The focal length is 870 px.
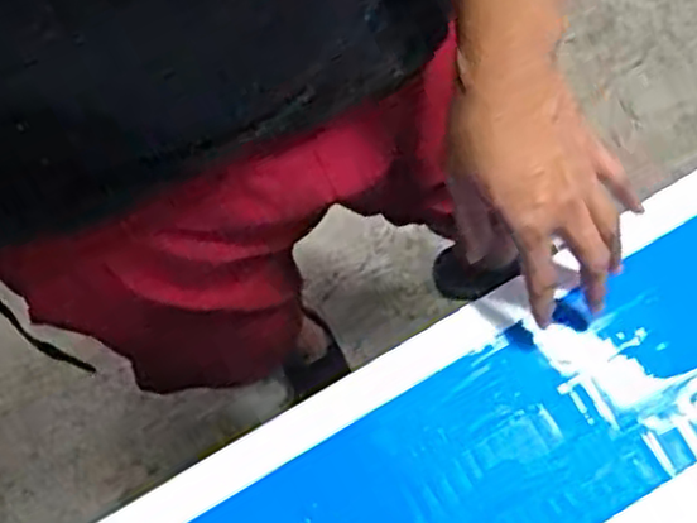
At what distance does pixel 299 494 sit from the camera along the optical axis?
1.907 feet

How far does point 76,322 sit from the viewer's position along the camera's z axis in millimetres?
567

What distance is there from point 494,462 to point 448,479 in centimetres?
3.3

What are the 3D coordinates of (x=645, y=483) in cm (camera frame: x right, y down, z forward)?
(20.3, 15.0, 56.0)

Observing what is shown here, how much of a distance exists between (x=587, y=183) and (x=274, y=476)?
0.928 feet

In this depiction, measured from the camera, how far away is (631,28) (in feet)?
5.094

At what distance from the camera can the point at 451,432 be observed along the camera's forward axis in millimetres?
579

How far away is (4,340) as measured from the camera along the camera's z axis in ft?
4.662

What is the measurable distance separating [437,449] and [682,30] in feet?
3.923

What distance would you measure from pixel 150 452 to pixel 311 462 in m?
0.834

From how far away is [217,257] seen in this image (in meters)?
0.534

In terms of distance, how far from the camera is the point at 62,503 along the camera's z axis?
53.19 inches

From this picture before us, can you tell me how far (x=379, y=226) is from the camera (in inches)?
55.64

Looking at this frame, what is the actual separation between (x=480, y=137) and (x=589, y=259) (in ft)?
0.379

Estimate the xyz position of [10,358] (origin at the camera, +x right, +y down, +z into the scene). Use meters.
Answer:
(-0.520, 0.156, 1.411)

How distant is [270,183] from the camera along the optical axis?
19.92 inches

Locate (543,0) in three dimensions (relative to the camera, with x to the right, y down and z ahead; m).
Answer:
(0.100, -0.130, 0.445)
